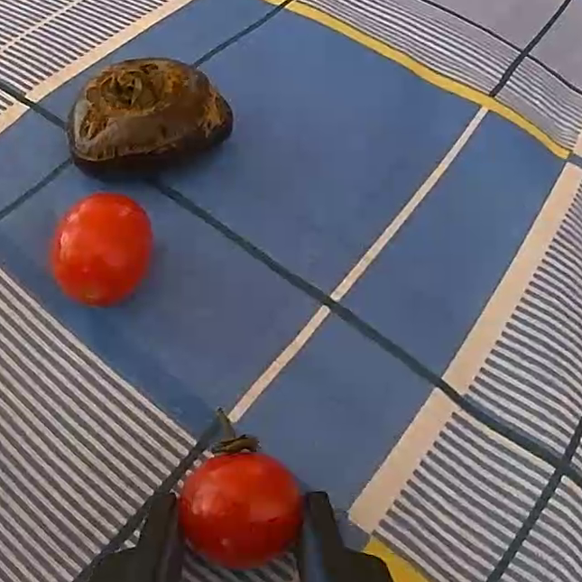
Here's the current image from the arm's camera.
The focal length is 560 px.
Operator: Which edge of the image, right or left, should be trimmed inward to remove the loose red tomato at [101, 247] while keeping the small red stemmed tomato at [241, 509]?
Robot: left
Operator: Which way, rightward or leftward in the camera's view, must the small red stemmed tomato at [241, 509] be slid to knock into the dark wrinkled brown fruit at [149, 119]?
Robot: leftward
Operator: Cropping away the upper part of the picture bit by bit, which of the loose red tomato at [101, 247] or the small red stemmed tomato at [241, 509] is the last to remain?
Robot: the small red stemmed tomato
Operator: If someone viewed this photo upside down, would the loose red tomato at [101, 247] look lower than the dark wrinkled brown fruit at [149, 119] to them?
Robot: no
